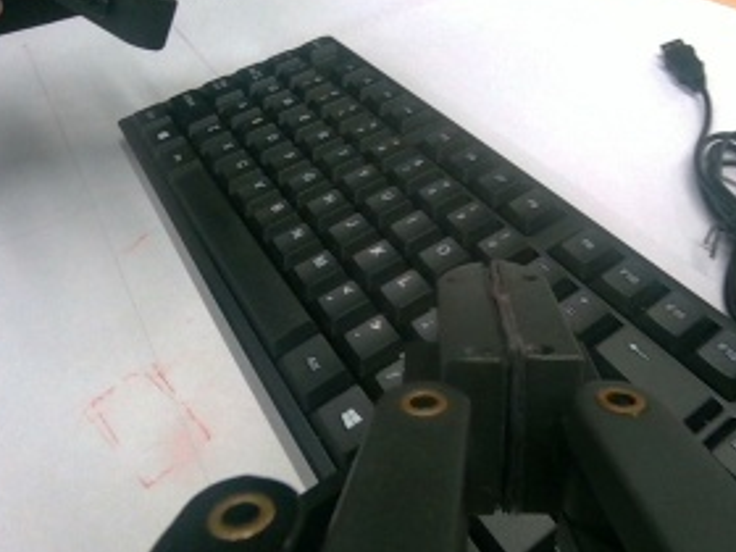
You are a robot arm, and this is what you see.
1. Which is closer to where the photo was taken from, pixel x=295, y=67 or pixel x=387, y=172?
pixel x=387, y=172
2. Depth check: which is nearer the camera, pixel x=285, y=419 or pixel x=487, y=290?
pixel x=487, y=290
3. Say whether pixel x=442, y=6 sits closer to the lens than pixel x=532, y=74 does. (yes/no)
no
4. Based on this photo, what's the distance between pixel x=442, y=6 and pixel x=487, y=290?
35.1 centimeters
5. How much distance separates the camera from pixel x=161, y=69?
37.3 centimeters
